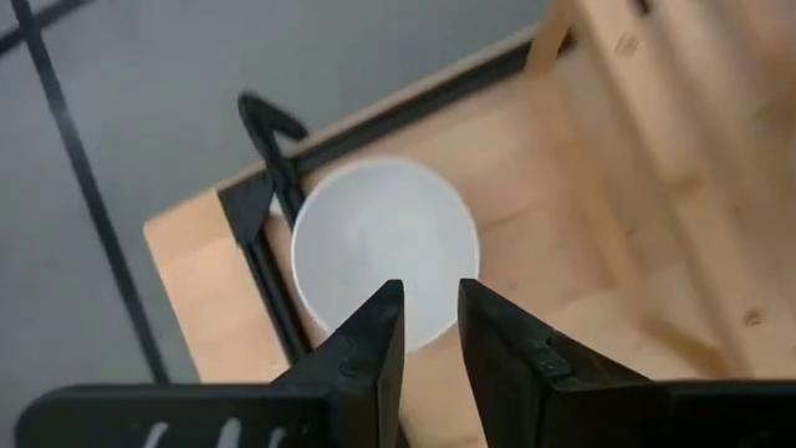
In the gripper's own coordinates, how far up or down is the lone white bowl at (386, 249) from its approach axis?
Down 88 millimeters.
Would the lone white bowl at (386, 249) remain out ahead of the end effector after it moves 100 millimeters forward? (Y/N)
Y.
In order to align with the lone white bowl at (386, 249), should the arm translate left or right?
Left.
